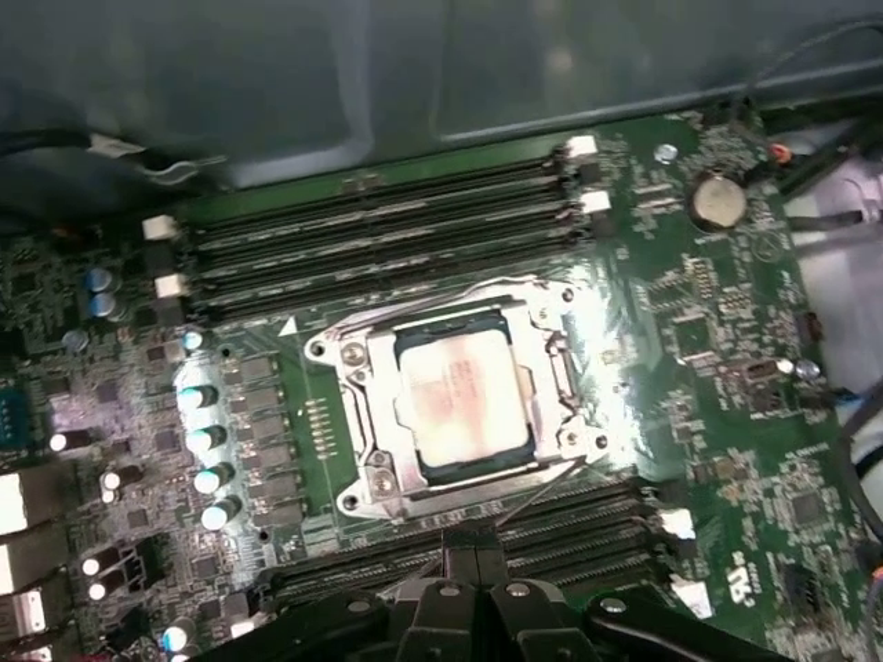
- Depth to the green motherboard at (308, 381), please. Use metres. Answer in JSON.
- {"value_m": 0.196}
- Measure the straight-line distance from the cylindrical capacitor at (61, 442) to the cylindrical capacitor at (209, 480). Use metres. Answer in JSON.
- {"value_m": 0.048}
